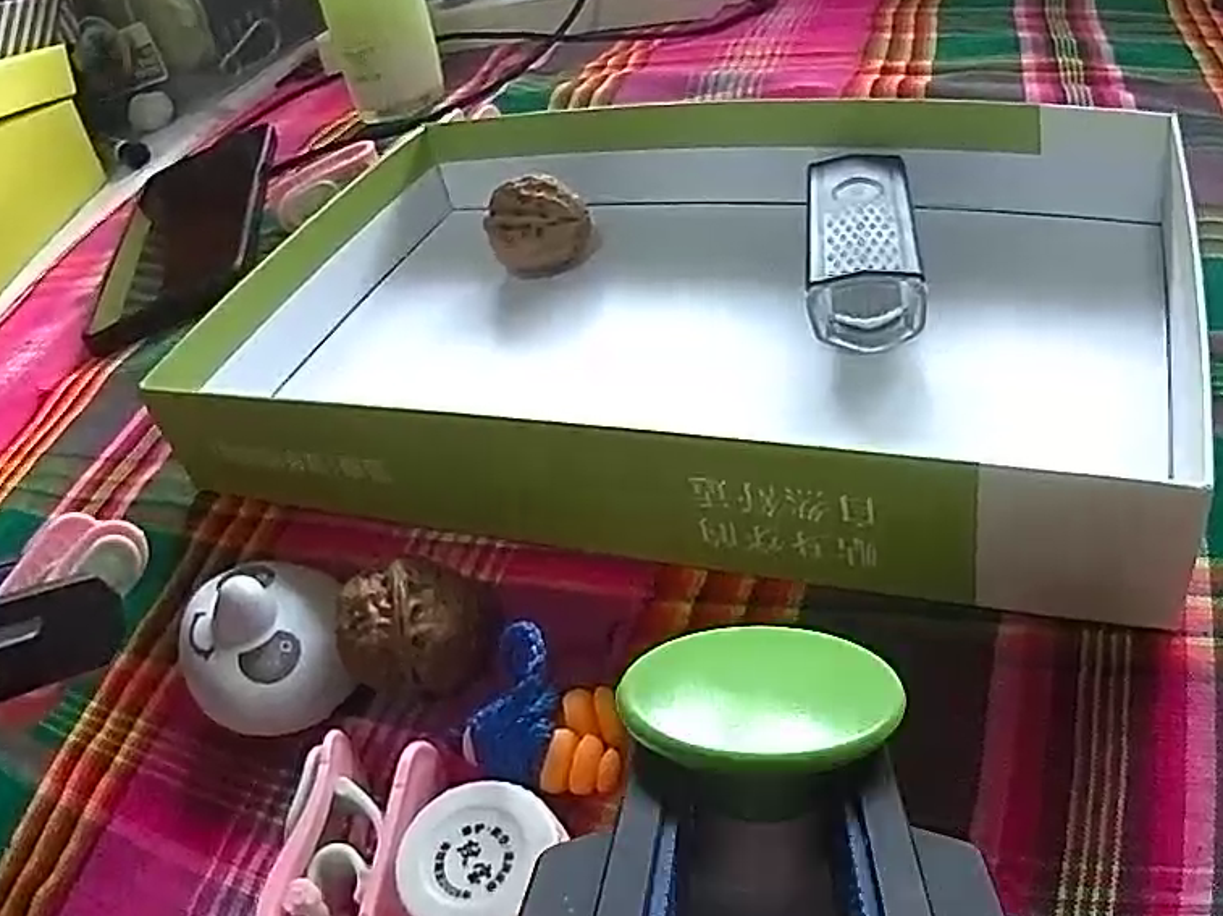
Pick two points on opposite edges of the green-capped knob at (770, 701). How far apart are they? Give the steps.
Real size ≈ 3.2 cm
Edges: (617, 701), (903, 701)
Size in the image = 903 − 617 = 286 px
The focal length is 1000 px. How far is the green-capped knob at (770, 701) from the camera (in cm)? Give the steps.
Depth = focal length × real size ÷ size in the image = 1000 × 3.2 ÷ 286 = 11.2 cm
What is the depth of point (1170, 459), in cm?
19.3
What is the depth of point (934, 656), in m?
0.17
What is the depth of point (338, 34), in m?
0.40
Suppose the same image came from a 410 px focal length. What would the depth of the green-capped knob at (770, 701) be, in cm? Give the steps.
Depth = focal length × real size ÷ size in the image = 410 × 3.2 ÷ 286 = 4.6 cm
